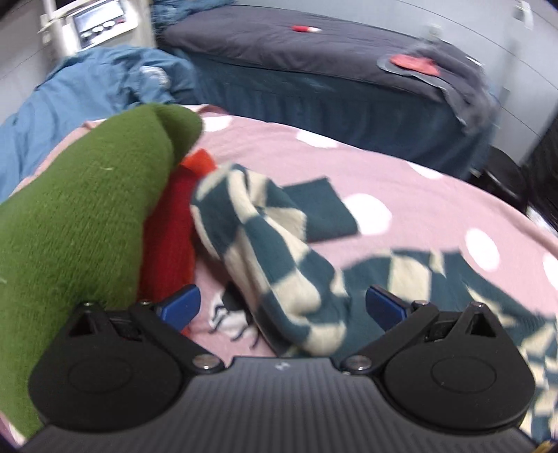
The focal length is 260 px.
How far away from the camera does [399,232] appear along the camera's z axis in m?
0.323

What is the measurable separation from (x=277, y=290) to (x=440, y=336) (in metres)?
0.133

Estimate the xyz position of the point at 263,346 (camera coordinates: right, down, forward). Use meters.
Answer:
(-0.019, 0.124, 0.239)

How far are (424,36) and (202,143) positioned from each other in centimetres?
130.1

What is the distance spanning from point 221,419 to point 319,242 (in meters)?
0.273

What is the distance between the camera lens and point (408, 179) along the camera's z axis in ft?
1.261

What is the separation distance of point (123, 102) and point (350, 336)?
1.886 feet

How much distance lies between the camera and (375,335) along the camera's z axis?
0.719ft

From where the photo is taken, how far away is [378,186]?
370 mm

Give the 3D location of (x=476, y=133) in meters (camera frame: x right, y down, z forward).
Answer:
(0.592, -0.274, 0.585)

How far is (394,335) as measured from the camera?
71mm

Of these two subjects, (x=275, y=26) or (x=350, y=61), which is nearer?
(x=350, y=61)

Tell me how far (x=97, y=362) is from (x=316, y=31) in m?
1.169

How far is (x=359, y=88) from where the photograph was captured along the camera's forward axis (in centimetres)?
68.6

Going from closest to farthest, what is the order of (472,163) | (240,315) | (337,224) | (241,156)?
(240,315) → (337,224) → (241,156) → (472,163)

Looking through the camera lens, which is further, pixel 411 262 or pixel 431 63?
pixel 431 63

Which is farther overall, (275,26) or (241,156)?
(275,26)

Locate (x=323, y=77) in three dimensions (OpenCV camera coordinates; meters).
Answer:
(0.134, -0.475, 0.736)

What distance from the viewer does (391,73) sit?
1.915ft

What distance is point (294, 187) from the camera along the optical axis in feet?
1.139

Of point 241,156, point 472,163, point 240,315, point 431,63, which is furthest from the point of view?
point 472,163

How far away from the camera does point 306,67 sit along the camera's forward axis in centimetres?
74.7

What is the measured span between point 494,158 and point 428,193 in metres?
0.881
